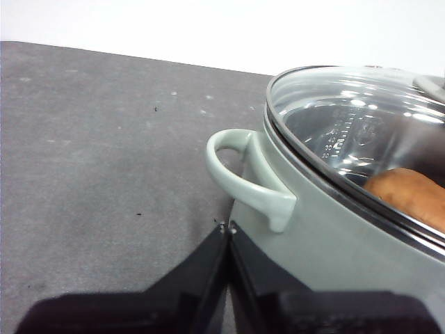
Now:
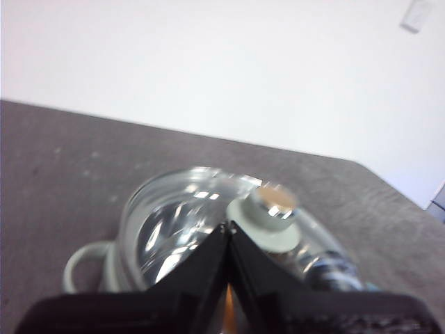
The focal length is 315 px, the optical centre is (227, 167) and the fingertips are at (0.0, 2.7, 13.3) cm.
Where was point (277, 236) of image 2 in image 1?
out of view
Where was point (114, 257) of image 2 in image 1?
[262, 142]
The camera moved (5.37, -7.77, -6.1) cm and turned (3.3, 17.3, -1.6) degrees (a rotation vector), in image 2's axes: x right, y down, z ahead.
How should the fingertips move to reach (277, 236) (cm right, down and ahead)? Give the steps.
Same point in image 1: out of view, so can't triangulate
Depth by eye ≈ 26.3 cm
Right of the camera = (x − centre x) × depth / focal length = (277 − 227) × 26.3 / 315 = 4.2 cm
Down from the camera = (y − centre y) × depth / focal length = (236 − 167) × 26.3 / 315 = 5.8 cm
From the fingertips = (right, down, depth) − fingertips = (4.2, 5.8, 26.3) − (0.0, 2.7, 13.3) = (4.2, 3.1, 13.0) cm
If I closed now, would that point be between the fingertips? no
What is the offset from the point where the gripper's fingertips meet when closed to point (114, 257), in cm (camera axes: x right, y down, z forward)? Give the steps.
Same point in image 1: (262, 142)
Lens distortion: small
With the camera's turn undone = (262, 142) rotated by (-3.3, -17.3, 1.6) degrees = (166, 160)
Disparity in y = 160 − 257 = -97 px
Pixels from centre = 160 − 167 = -7 px
Depth = (focal length × move down − pixels from centre × move ahead) / disparity = (315 × (-7.77) − (-7) × (-6.1)) / (-97) = (-2447.55 − 42.7) / (-97) = -2490.25 / (-97) = 25.7 cm
Right of the camera = (x − centre x) × depth / focal length = (114 − 227) × 25.7 / 315 = -9.2 cm
Down from the camera = (y − centre y) × depth / focal length = (257 − 167) × 25.7 / 315 = 7.3 cm
From the fingertips = (right, down, depth) − fingertips = (-9.2, 7.3, 25.7) − (0.0, 2.7, 13.3) = (-9.2, 4.6, 12.4) cm
If I closed now, would that point be between the fingertips? no
